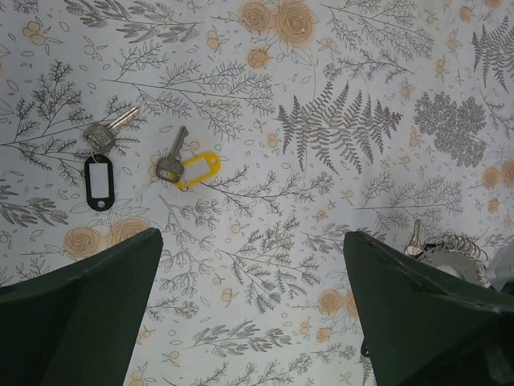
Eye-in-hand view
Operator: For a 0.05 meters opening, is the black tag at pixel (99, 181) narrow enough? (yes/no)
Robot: Yes.
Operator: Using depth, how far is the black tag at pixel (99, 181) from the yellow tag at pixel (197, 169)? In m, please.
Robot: 0.084 meters.
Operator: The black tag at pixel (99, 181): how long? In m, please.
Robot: 0.048 meters.
